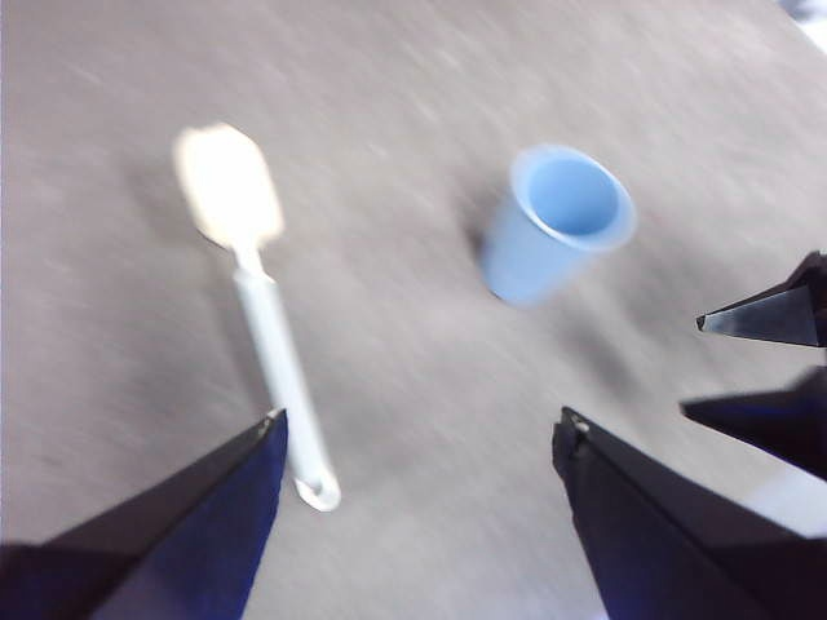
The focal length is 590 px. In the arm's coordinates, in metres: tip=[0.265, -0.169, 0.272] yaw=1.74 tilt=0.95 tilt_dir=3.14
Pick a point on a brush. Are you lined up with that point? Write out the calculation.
Brush: pixel (259, 296)
Going straight down, the gripper lands at: (325, 590)
Offset right in the picture ~ -0.063 m
Offset up in the picture ~ 0.177 m
Picture right, in the arm's axes = (cos(yaw), sin(yaw)) = (cos(1.74), sin(1.74)) = (-0.168, 0.986)
Picture up, in the arm's axes = (-sin(yaw), cos(yaw)) = (-0.986, -0.168)
Move = offset right * picture right + offset up * picture up = -0.063 * (-0.168, 0.986) + 0.177 * (-0.986, -0.168) = (-0.164, -0.092) m
Target = tip + move = (0.265, -0.169) + (-0.164, -0.092) = (0.101, -0.261) m
Length of the move = sqrt((-0.164)**2 + (-0.092)**2) = 0.188 m
Lined up (within 0.02 m)? 0.188 >= 0.02, so no
